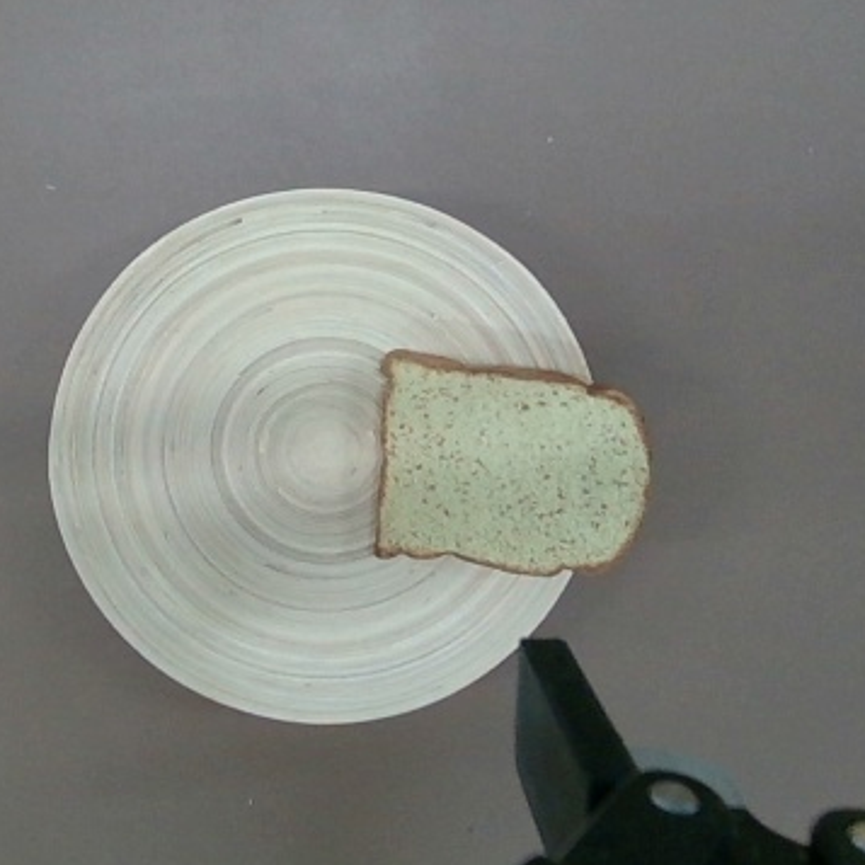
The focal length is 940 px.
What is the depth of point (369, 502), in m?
0.541
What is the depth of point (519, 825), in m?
0.572
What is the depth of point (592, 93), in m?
0.523
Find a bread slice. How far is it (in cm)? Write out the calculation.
Pixel: (514, 468)
Edge pixels: (382, 451), (648, 488)
Span in pixels = sqrt((648 - 382)^2 + (488 - 451)^2) = 269 px
Physical span: about 14.0 cm
Distance from the camera = focal length * physical span / span in pixels = 940 * 14.0 / 269 = 48.9 cm
